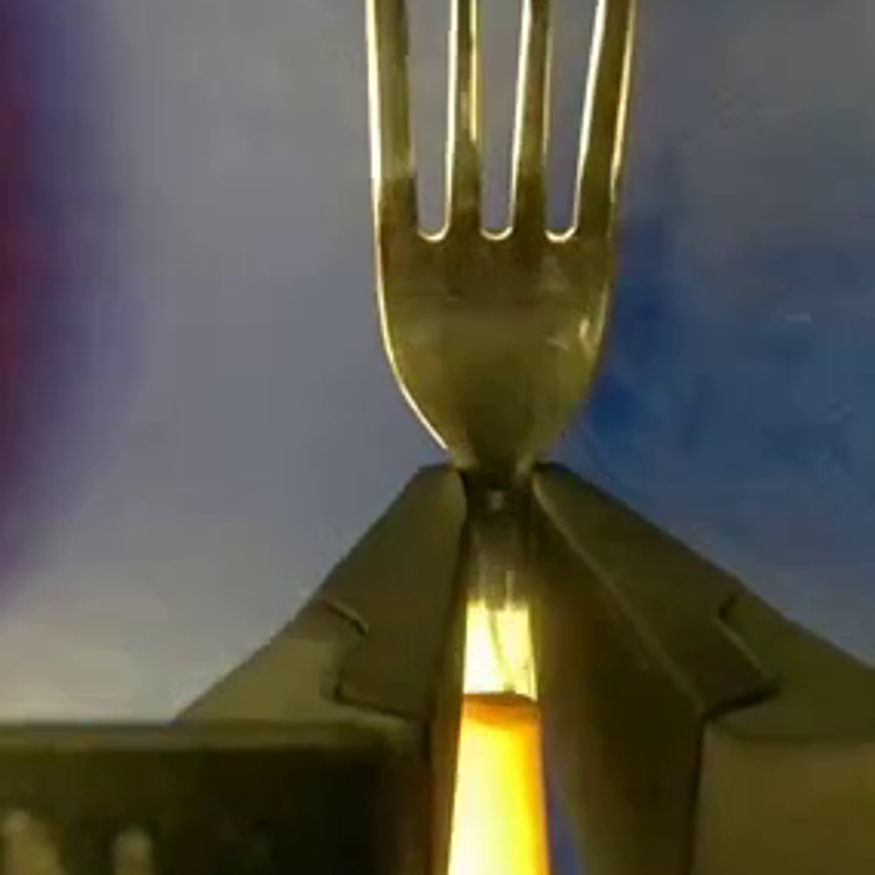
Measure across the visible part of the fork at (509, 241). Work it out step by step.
True size ≈ 2.4 cm
Edges: (376, 241), (612, 241)
Apparent size = 612 − 376 = 236 px
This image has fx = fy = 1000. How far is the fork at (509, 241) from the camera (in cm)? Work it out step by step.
Distance = focal length × true size / apparent size = 1000 × 2.4 / 236 = 10.2 cm
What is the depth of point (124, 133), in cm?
14.8
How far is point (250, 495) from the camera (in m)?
0.151
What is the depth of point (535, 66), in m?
0.101
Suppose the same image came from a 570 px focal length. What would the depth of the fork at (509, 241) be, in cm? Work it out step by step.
Distance = focal length × true size / apparent size = 570 × 2.4 / 236 = 5.8 cm
